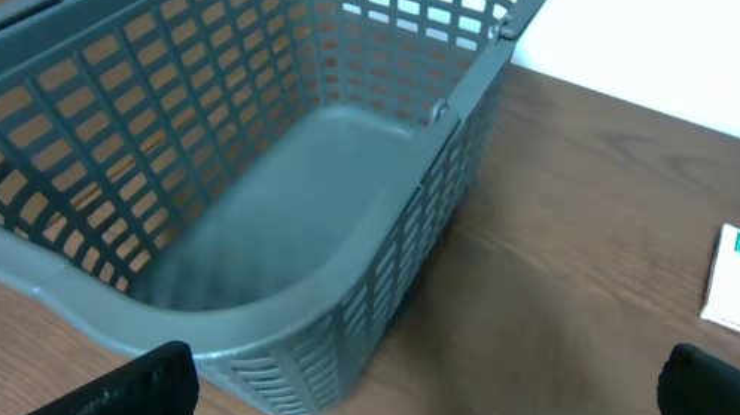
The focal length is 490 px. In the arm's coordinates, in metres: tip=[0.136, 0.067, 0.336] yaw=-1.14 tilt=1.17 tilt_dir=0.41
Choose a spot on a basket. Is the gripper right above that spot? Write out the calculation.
Basket: at (139, 79)
Spot straight below the gripper: below the picture
Gap right in the picture ~ -0.224 m
Gap up in the picture ~ 0.287 m
Picture right, in the arm's axes = (cos(yaw), sin(yaw)) = (cos(-1.14), sin(-1.14)) = (0.418, -0.909)
Picture up, in the arm's axes = (-sin(yaw), cos(yaw)) = (0.909, 0.418)
Move = gap right * picture right + gap up * picture up = -0.224 * (0.418, -0.909) + 0.287 * (0.909, 0.418) = (0.167, 0.324) m
New position = tip + move = (0.136, 0.067) + (0.167, 0.324) = (0.303, 0.391) m
Length of the move = sqrt(0.167**2 + 0.324**2) = 0.365 m
Lined up (within 0.02 m)? 0.365 >= 0.02, so no
